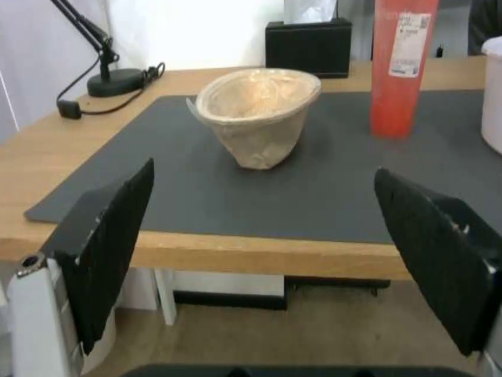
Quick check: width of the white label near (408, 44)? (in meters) 0.038
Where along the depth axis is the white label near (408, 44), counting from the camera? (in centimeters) 35.5
